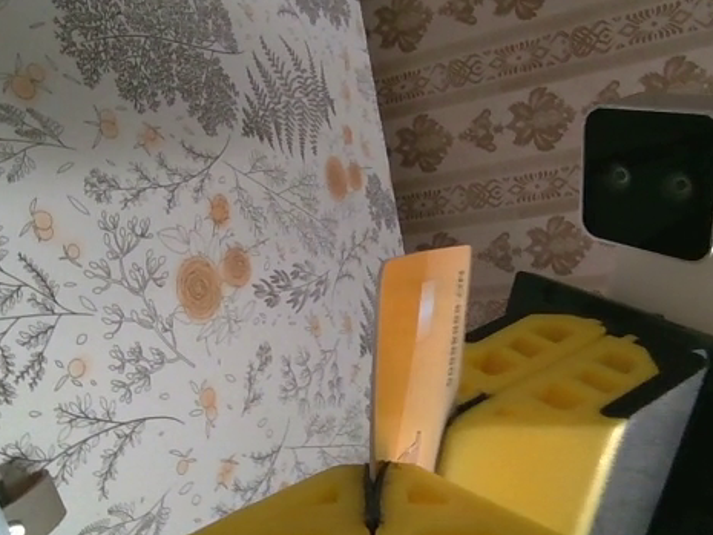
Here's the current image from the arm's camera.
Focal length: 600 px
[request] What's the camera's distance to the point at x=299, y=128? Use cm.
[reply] It's about 49.0 cm away.
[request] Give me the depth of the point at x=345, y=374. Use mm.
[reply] Roughly 516 mm.
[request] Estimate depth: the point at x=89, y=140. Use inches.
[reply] Depth: 11.7 in.
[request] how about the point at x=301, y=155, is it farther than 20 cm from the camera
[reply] yes
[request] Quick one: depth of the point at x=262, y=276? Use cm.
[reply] The depth is 42.1 cm.
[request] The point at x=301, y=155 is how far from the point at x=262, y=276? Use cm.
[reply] They're about 12.0 cm apart.
